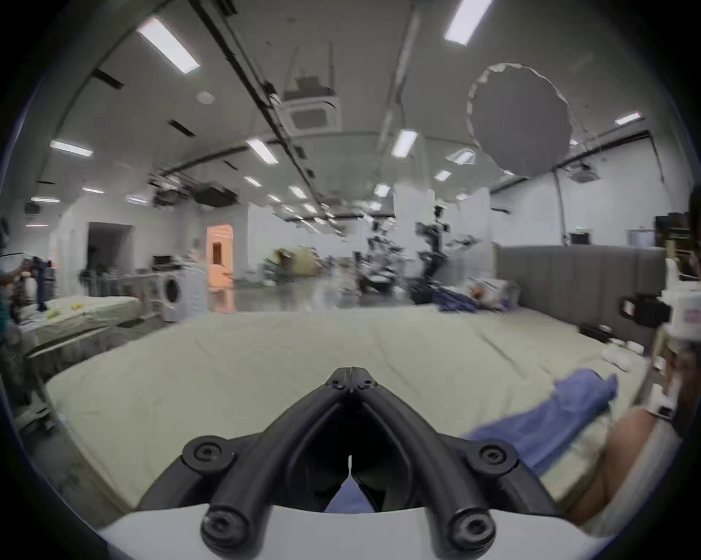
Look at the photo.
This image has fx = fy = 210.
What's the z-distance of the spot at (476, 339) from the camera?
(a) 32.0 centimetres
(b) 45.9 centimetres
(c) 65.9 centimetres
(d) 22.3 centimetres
c
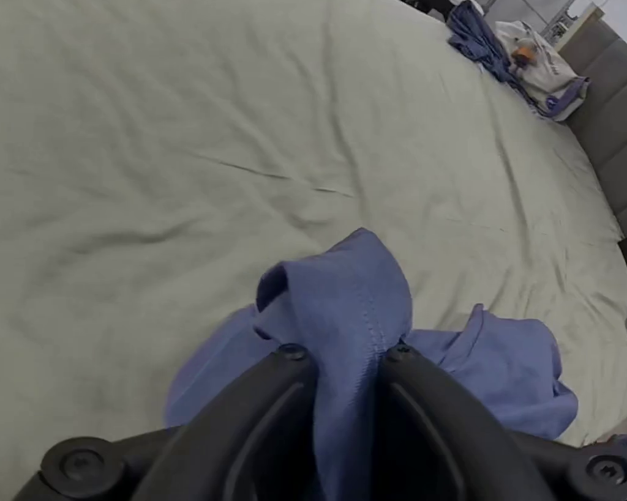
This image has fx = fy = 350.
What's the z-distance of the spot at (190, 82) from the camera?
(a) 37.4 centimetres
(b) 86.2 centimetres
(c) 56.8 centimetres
a
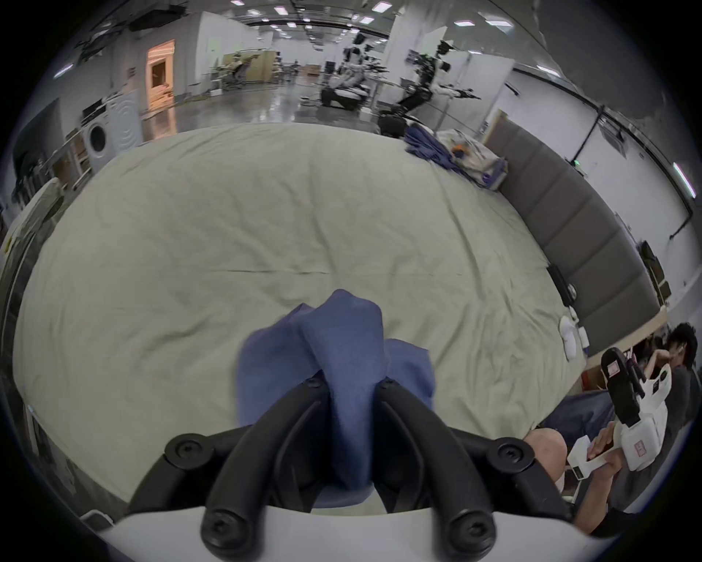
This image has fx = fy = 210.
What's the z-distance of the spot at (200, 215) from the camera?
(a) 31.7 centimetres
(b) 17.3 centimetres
a
